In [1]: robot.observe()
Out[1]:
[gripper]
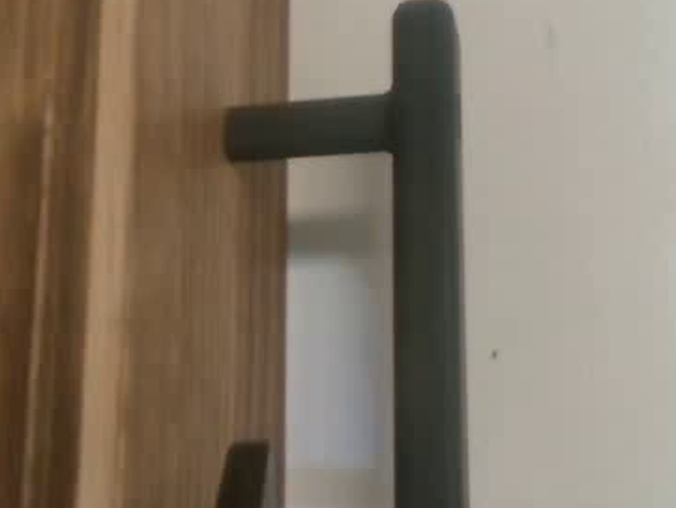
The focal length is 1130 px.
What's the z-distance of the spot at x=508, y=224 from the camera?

31.8 centimeters

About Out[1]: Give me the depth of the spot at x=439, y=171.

25.2 centimeters

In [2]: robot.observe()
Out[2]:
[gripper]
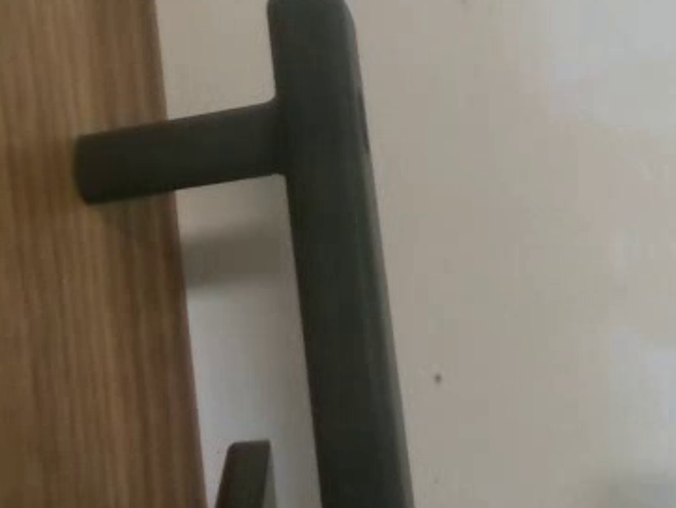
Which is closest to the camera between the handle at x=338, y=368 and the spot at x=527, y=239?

the handle at x=338, y=368

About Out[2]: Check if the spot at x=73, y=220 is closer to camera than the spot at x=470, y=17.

yes

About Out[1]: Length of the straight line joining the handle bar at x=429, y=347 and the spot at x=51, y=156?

9.4 centimeters

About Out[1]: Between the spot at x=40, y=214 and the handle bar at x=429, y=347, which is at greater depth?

the handle bar at x=429, y=347

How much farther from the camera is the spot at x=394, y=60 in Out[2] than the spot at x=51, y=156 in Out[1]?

8.7 centimeters

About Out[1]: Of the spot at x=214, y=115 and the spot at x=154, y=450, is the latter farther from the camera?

no

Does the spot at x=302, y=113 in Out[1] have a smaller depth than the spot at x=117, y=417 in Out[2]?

no

